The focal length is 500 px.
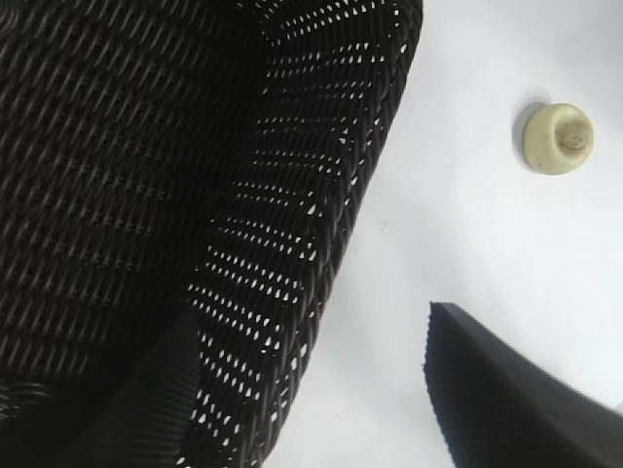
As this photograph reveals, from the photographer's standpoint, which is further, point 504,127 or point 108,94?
point 504,127

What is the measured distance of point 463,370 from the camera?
10.3 cm

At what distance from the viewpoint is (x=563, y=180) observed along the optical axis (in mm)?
466

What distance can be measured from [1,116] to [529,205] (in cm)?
39.4

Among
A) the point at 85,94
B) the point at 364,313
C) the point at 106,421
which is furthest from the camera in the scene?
the point at 364,313

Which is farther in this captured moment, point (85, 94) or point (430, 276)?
point (430, 276)

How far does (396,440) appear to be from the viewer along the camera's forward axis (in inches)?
15.27

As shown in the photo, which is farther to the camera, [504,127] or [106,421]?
[504,127]

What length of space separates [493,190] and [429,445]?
213 mm

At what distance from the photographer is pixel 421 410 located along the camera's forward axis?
0.400 meters

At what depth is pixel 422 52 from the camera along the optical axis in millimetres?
367

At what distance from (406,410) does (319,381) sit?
89 millimetres

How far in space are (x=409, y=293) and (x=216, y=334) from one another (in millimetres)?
176

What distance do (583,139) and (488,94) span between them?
0.092 metres

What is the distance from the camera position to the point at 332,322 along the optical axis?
1.142 ft

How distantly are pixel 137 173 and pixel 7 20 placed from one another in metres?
0.090

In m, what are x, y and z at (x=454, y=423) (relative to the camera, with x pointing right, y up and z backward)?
(0.029, -0.043, -0.108)

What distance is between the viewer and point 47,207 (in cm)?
25.2

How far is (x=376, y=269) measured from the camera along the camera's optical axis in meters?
0.363

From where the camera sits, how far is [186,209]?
11.24 inches

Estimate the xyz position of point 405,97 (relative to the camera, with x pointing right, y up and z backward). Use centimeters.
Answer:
(6.3, 8.9, -36.3)

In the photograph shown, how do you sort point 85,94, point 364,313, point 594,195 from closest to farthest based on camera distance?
point 85,94 → point 364,313 → point 594,195

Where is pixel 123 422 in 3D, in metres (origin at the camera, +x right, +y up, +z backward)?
(-0.027, -0.028, -0.071)
